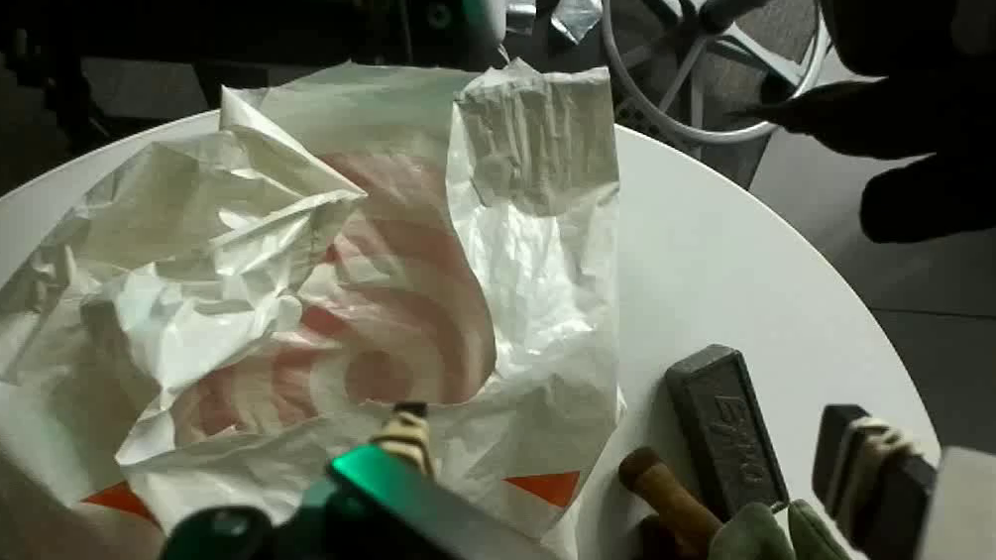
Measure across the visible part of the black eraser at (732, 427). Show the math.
Actual span ~ 5.6 cm
Edges: (686, 443), (762, 418)
Span in pixels = sqrt((762 - 686)**2 + (443 - 418)**2) = 80 px
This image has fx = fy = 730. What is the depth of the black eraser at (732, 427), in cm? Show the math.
Depth = focal length * actual span / span in pixels = 730 * 5.6 / 80 = 51.1 cm
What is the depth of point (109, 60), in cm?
53.2
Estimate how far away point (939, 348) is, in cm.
111.7
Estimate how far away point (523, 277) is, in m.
0.327
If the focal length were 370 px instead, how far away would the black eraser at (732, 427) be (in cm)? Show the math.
Depth = focal length * actual span / span in pixels = 370 * 5.6 / 80 = 25.9 cm
